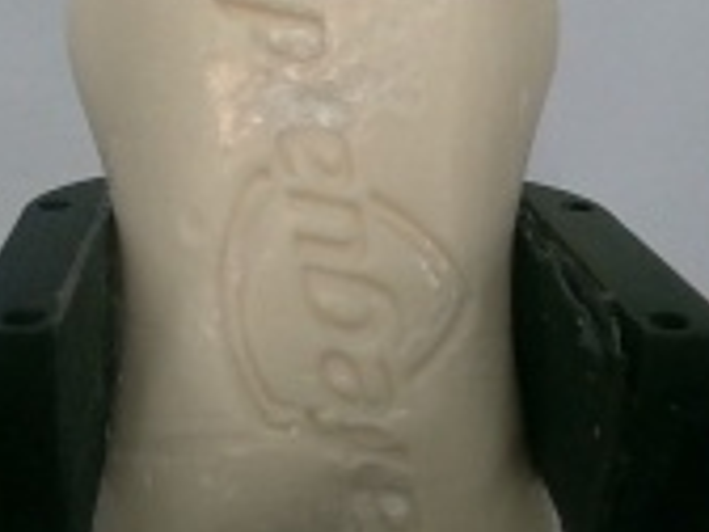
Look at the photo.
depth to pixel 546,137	7 in.
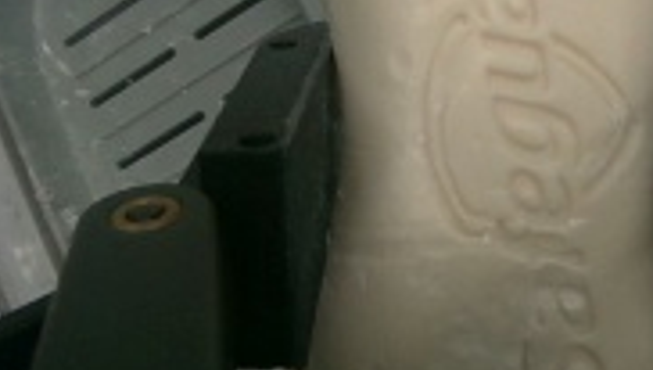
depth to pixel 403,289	3 in.
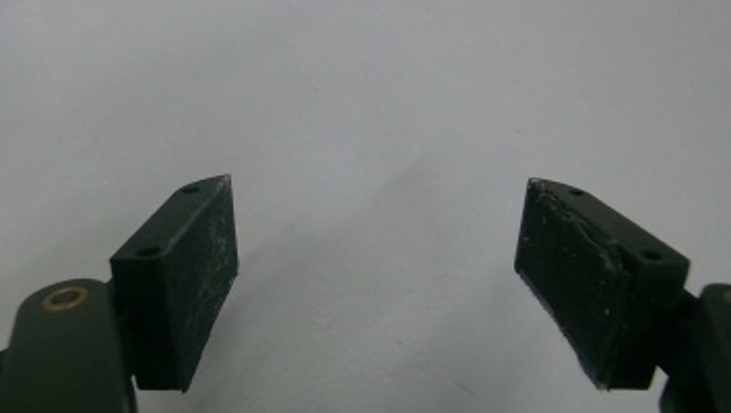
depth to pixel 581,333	3 in.
